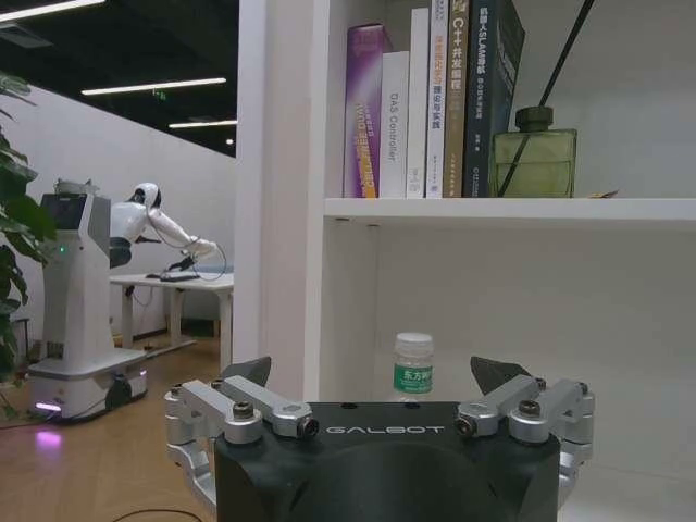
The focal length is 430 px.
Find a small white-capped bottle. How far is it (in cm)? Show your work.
Position in the image: (412, 364)
Edge pixels: (413, 333), (413, 394)
Size in the image = 394 − 333 = 61 px
True size ≈ 6.2 cm
Distance = focal length × true size ÷ size in the image = 430 × 6.2 ÷ 61 = 43.7 cm
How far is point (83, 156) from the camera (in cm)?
363.4
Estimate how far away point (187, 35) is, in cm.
502.7
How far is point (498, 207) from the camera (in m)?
0.384
